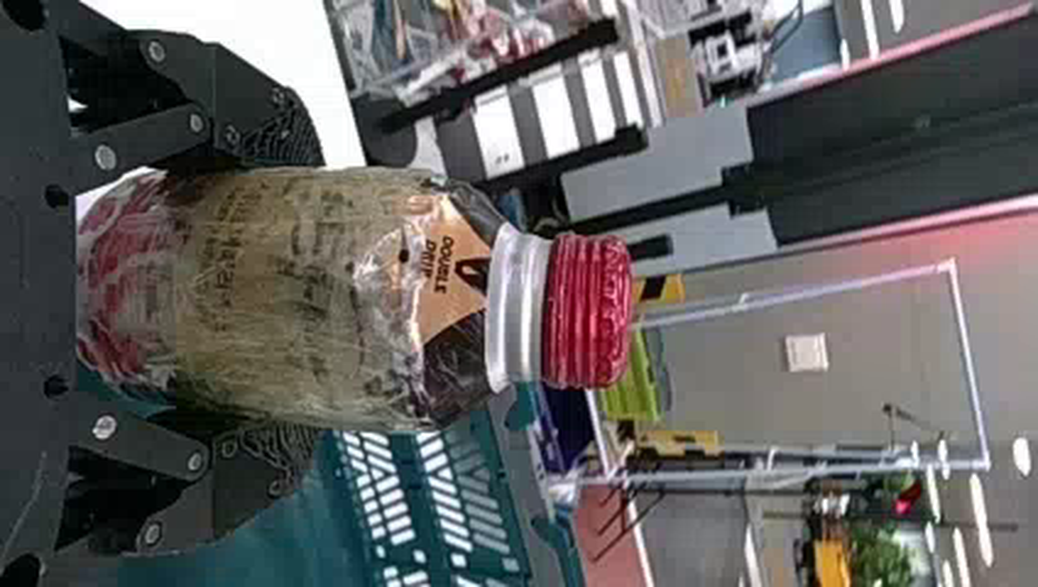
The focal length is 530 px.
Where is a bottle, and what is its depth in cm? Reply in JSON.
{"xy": [307, 297], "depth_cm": 12.0}
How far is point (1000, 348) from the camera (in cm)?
159.1
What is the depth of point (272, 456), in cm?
14.7
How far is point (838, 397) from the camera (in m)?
1.828
